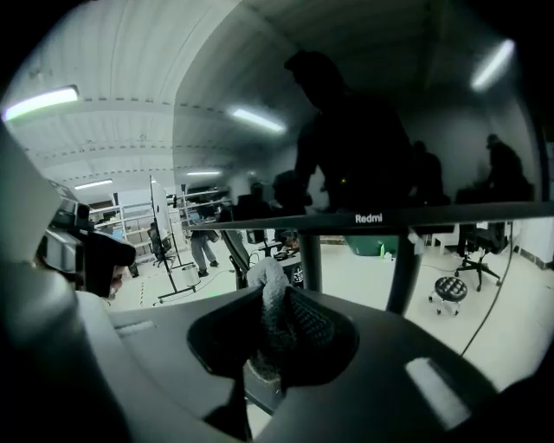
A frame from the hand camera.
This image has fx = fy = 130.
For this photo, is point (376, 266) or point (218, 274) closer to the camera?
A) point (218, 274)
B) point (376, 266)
B) point (376, 266)
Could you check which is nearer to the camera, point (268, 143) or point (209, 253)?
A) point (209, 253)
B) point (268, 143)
B) point (268, 143)
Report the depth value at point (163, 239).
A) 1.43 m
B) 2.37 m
A) 1.43 m
